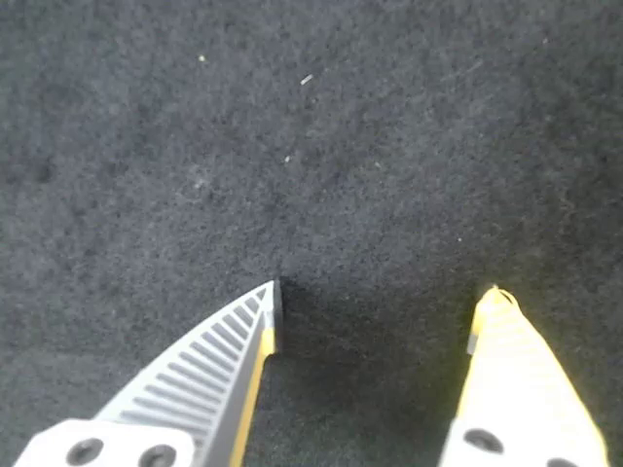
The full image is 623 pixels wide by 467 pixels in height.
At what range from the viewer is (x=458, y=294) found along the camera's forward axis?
0.416 feet

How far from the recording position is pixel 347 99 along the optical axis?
11.6cm

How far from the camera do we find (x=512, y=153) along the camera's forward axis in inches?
4.60

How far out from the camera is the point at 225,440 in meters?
0.08

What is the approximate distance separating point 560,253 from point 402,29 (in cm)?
7.4

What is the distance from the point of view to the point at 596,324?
0.13 meters

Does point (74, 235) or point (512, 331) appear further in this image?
point (74, 235)

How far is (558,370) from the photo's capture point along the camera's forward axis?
0.302ft

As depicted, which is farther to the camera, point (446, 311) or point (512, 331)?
point (446, 311)

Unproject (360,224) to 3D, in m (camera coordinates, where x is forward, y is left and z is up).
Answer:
(0.123, -0.014, 0.003)

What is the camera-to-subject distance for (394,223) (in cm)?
12.3

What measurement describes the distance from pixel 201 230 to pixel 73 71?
0.176ft

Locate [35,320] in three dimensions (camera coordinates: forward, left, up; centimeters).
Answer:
(13.5, 8.4, -2.6)

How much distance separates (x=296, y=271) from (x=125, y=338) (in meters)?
0.06

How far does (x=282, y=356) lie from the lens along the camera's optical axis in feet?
0.44

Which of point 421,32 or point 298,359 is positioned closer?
point 421,32

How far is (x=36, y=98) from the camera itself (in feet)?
0.40

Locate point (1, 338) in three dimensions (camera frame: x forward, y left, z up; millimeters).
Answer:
(137, 96, -32)

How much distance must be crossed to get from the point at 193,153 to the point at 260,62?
3.0 centimetres

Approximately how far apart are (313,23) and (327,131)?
0.088 feet

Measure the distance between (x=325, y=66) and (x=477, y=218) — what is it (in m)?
0.06
